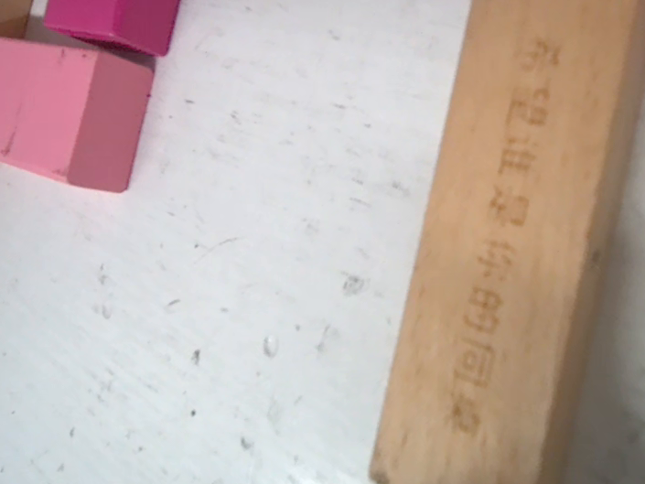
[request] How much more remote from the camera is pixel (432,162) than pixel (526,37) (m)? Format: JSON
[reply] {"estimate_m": 0.023}
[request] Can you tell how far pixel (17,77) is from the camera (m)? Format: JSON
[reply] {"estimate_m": 0.158}
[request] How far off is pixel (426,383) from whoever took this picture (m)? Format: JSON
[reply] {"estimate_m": 0.088}
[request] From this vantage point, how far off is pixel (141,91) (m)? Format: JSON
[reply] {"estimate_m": 0.149}
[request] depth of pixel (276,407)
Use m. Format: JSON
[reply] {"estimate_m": 0.122}
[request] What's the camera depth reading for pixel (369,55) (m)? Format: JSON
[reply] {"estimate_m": 0.114}
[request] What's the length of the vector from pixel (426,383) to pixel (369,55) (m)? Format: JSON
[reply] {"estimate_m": 0.058}
